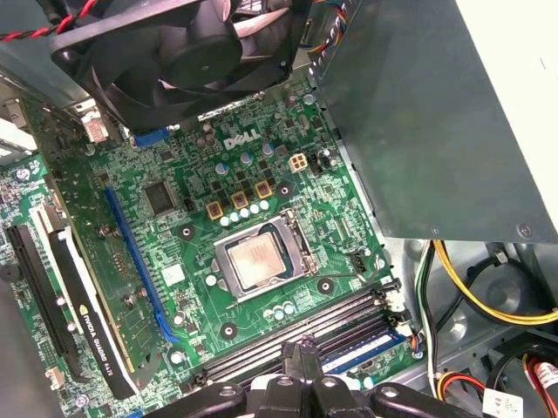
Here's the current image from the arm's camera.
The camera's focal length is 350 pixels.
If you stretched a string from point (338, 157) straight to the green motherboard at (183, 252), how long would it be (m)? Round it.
About 0.13 meters.

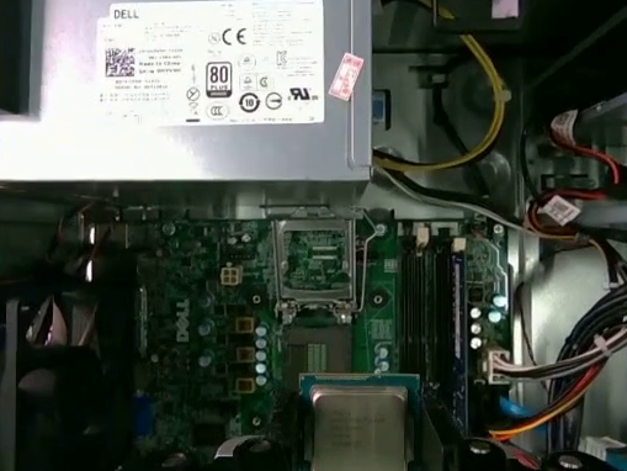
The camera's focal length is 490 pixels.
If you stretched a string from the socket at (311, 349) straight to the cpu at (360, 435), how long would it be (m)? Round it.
About 0.15 meters.

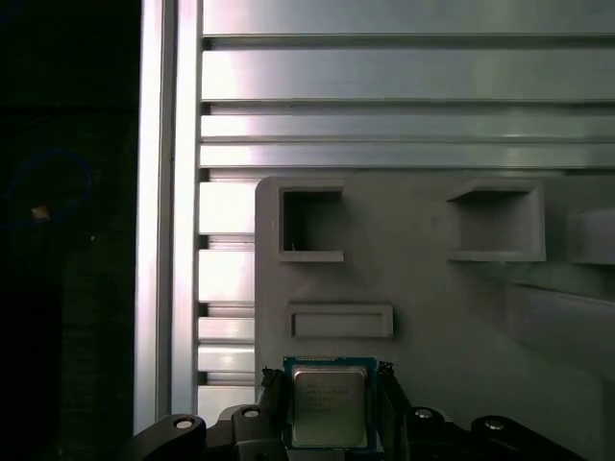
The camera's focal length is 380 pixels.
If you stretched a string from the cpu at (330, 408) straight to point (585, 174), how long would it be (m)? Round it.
About 0.20 meters.

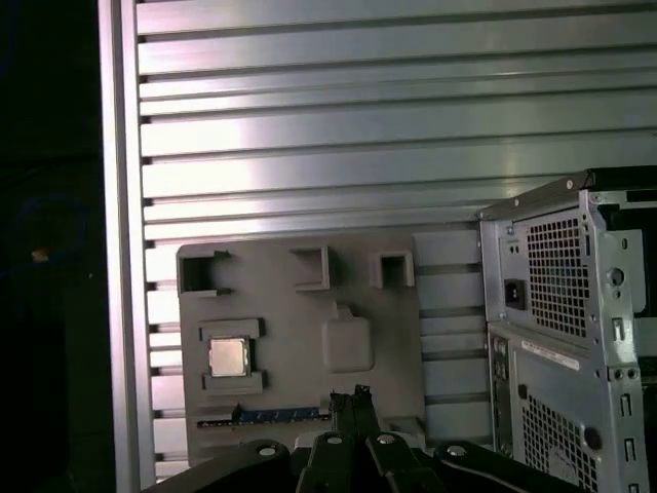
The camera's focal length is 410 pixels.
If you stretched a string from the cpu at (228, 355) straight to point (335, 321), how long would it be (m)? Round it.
About 0.16 meters.

